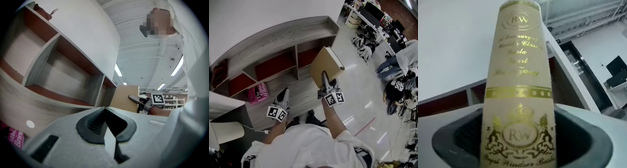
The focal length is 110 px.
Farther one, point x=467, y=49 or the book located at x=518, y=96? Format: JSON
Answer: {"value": "point x=467, y=49"}
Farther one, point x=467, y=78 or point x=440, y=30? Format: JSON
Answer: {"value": "point x=440, y=30"}
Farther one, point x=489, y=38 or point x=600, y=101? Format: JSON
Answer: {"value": "point x=600, y=101"}
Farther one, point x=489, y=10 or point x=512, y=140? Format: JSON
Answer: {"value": "point x=489, y=10"}
